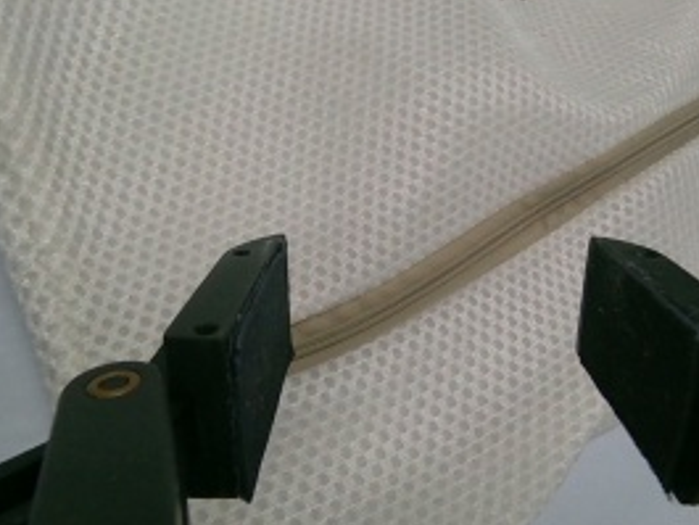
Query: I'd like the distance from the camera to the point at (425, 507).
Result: 6.0 inches
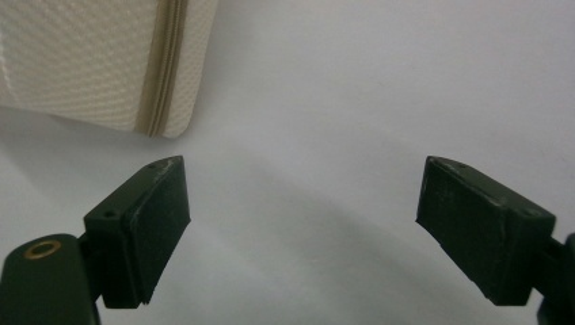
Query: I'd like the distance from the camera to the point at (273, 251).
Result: 5.2 inches
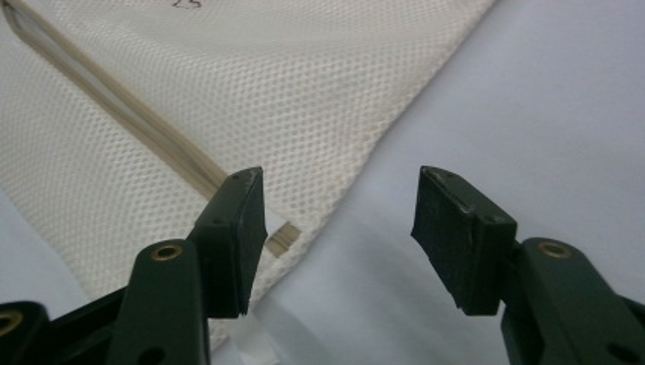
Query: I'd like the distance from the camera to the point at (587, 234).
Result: 5.0 inches
